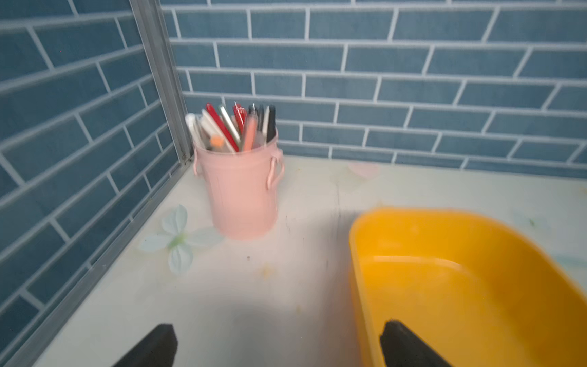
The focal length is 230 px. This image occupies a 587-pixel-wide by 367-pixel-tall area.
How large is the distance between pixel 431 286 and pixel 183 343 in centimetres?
24.3

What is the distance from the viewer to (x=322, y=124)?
17.29 inches

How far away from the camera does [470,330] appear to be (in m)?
0.207

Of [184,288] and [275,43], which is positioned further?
[275,43]

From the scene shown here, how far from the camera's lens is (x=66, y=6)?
251 millimetres

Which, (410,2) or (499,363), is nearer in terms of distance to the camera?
(499,363)

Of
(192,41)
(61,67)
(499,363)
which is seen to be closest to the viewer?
(499,363)

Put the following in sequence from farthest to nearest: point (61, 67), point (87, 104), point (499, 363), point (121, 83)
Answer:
point (121, 83), point (87, 104), point (61, 67), point (499, 363)

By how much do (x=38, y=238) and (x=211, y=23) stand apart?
0.365 meters

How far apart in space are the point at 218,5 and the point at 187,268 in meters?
0.369

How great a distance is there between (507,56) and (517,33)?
0.026 m

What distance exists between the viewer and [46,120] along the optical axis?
23.3 cm

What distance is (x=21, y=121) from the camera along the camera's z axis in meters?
0.212

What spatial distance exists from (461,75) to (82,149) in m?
0.542

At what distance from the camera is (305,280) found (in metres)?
0.239

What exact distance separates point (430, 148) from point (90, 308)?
1.754 feet

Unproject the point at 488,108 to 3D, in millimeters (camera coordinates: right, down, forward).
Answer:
(308, -112, 389)

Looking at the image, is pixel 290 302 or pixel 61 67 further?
pixel 61 67

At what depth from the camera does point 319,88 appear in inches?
16.01

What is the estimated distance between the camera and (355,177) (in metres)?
0.381

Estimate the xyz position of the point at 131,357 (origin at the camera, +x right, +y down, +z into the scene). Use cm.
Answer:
(-5.2, 5.2, 6.8)

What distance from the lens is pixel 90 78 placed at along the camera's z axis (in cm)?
28.1

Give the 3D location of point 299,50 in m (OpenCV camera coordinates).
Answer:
(0.008, -0.202, 0.379)
